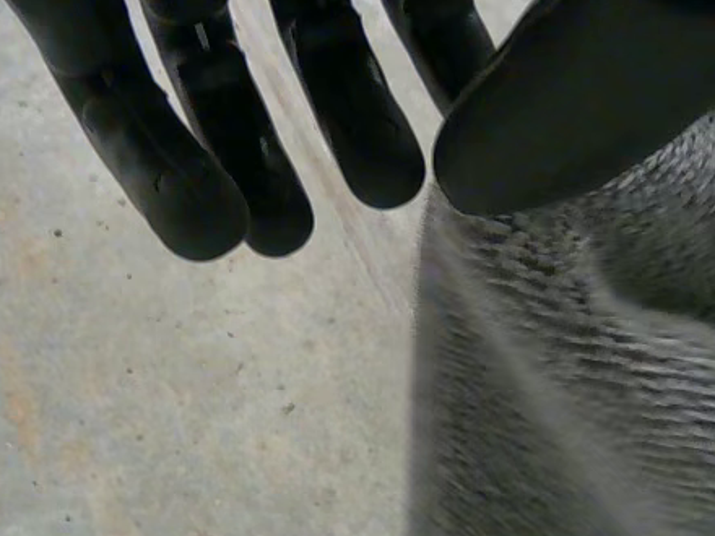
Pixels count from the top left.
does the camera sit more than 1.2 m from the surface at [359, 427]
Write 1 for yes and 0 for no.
0
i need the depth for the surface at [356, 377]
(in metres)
about 0.593 m
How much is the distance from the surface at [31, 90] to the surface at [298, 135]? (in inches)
about 11.1 in
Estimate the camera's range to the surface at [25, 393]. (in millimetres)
about 576 mm
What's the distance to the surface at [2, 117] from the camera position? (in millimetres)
about 667 mm
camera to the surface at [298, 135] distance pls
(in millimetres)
about 689 mm
